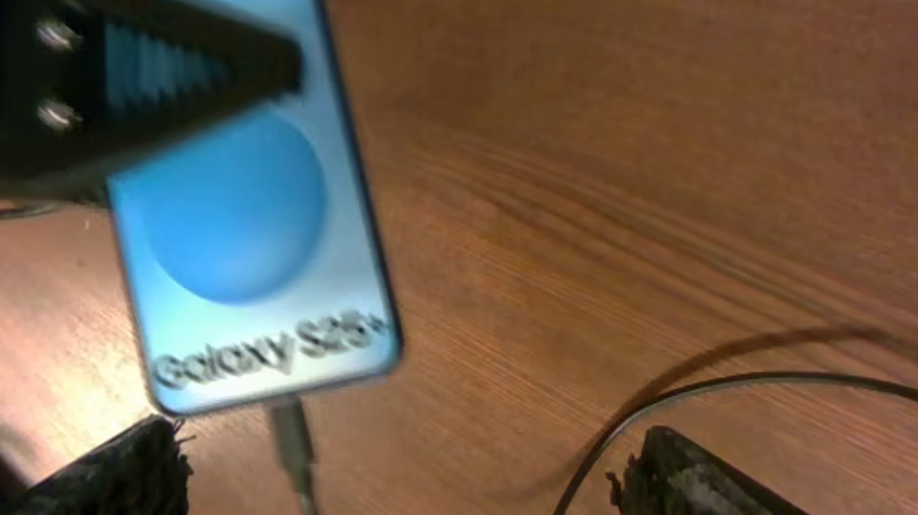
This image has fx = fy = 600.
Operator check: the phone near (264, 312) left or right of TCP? Left.
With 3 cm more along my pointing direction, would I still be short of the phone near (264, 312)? Yes.
